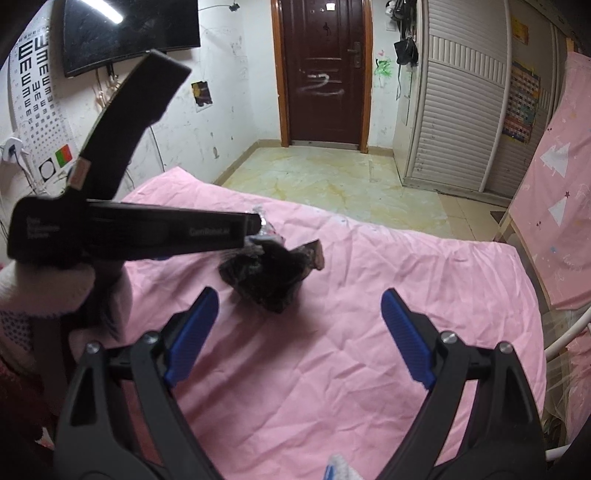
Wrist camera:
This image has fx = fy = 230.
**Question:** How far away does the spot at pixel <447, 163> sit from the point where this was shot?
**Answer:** ~143.4 cm

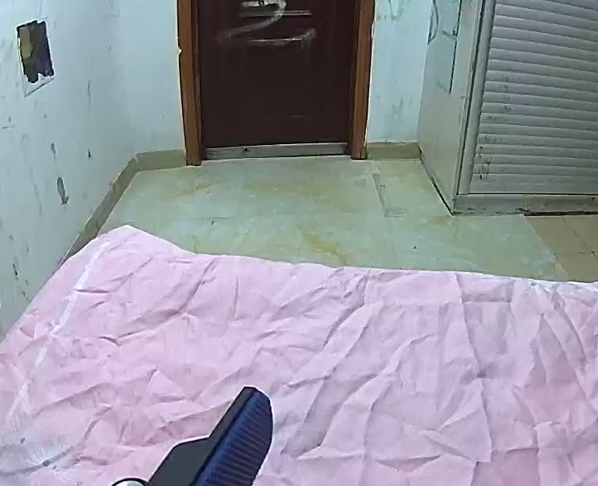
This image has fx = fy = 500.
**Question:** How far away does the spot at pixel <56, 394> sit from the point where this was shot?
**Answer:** ~25.2 cm

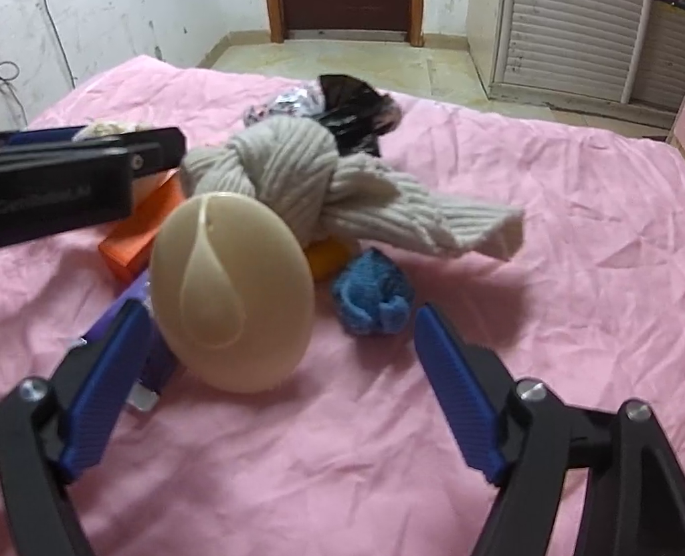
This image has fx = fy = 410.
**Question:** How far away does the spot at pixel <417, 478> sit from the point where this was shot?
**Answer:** ~13.4 cm

